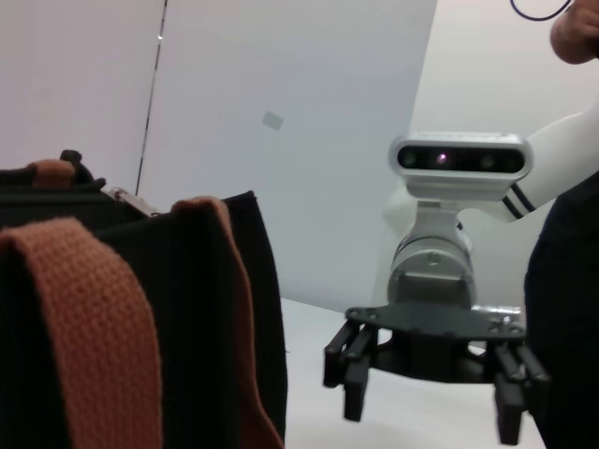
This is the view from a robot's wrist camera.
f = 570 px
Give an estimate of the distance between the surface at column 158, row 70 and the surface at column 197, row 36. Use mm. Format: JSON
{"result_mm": 77}
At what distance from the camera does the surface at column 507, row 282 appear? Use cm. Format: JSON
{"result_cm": 169.9}
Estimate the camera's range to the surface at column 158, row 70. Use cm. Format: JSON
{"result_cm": 83.8}
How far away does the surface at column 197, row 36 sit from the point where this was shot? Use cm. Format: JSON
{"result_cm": 81.6}
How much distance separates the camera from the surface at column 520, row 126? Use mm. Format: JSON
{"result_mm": 1652}
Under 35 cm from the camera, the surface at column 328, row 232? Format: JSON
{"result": false}
